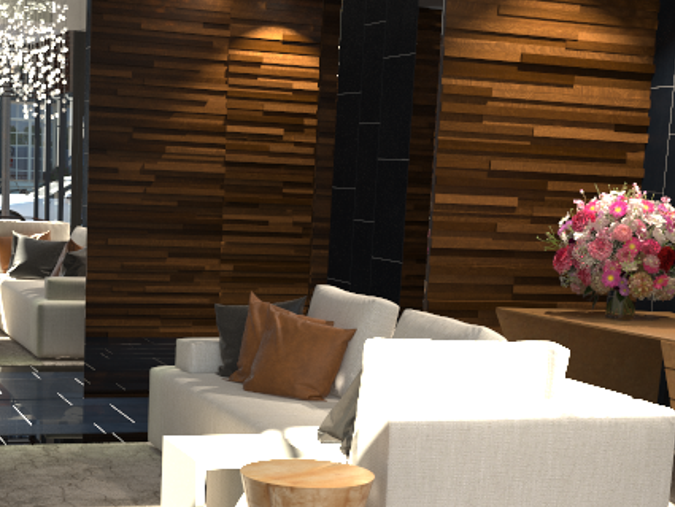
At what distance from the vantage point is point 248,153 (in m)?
11.4

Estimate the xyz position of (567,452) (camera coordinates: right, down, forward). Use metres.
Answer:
(0.72, 0.63, 4.29)

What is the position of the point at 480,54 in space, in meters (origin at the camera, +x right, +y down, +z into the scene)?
(0.74, -1.01, 7.36)

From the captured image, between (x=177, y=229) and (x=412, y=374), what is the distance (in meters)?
7.13

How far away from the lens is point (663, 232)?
269 inches

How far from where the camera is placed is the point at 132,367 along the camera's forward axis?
9431 millimetres

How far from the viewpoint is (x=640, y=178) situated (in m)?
7.82

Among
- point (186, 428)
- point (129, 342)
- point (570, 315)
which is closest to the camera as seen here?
point (186, 428)

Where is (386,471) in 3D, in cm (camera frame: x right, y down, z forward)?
(15, 65, 406)

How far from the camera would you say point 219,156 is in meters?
11.3

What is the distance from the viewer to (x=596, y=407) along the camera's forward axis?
438 centimetres

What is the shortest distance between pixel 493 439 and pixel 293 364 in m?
1.80

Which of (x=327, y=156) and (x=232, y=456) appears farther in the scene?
(x=327, y=156)

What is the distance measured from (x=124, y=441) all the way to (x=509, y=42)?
289 cm

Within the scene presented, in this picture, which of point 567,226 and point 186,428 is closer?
point 186,428

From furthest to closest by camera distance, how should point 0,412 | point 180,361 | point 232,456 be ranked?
1. point 0,412
2. point 180,361
3. point 232,456

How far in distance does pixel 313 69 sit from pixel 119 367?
344 centimetres

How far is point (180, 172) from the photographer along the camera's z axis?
1123cm

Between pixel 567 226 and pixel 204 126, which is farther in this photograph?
pixel 204 126

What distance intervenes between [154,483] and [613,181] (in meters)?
3.27

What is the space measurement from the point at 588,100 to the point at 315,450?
3.56m

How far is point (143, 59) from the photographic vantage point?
1107 cm

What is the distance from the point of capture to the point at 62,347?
26.2 feet
